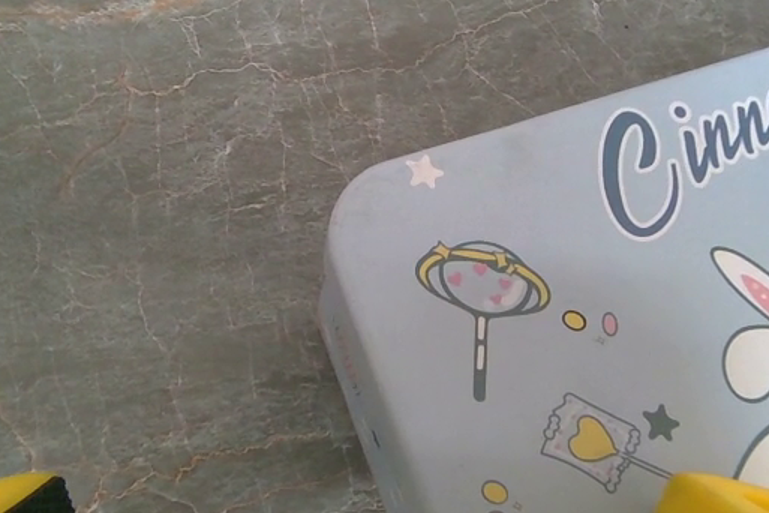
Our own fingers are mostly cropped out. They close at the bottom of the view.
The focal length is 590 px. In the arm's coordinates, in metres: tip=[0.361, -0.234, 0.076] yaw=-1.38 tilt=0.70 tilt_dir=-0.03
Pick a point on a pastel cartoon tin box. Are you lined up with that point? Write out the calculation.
Pastel cartoon tin box: at (582, 303)
Spot straight below the gripper: (323, 472)
Offset right in the image ≈ 0.035 m
Offset up in the image ≈ 0.031 m
Image right, in the arm's axes = (cos(yaw), sin(yaw)) = (cos(-1.38), sin(-1.38)) = (0.190, -0.982)
Image up, in the arm's axes = (-sin(yaw), cos(yaw)) = (0.982, 0.190)
Move = offset right × image right + offset up × image up = 0.035 × (0.190, -0.982) + 0.031 × (0.982, 0.190) = (0.037, -0.028) m
Goal = tip + move = (0.361, -0.234) + (0.037, -0.028) = (0.398, -0.262) m
Length of the move = √(0.037² + (-0.028)²) = 0.046 m
Lined up (within 0.02 m)? 0.046 ≥ 0.02, so no
